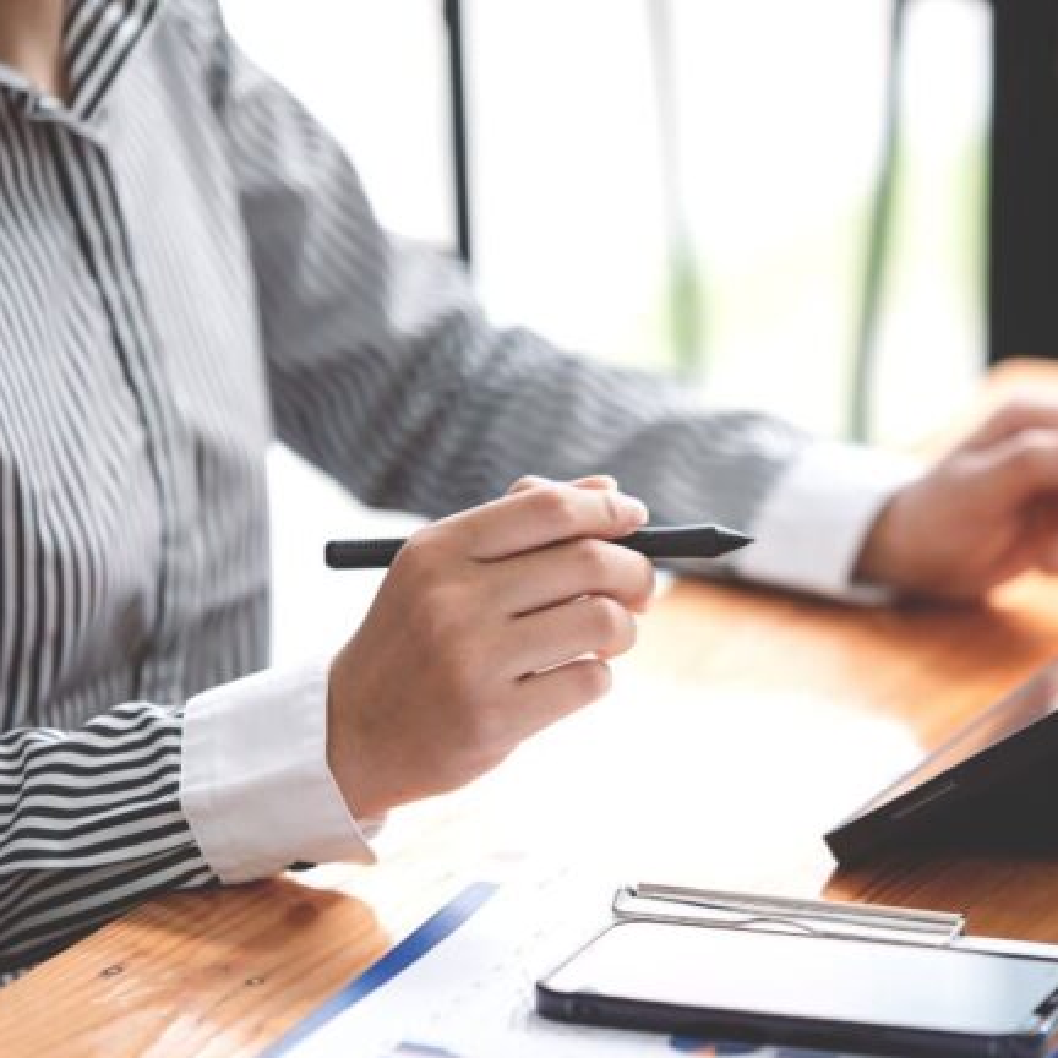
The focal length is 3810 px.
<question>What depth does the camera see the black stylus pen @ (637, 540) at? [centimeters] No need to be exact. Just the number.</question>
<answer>115</answer>
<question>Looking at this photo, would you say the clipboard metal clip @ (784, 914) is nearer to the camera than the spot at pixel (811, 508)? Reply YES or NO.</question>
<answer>YES.</answer>
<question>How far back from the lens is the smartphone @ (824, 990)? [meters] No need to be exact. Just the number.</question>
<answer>1.02</answer>
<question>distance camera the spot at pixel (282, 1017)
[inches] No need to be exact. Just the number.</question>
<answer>41</answer>
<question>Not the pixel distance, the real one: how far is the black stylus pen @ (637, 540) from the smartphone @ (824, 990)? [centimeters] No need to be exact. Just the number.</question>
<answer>19</answer>
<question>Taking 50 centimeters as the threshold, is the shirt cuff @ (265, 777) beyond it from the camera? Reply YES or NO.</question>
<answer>YES.</answer>
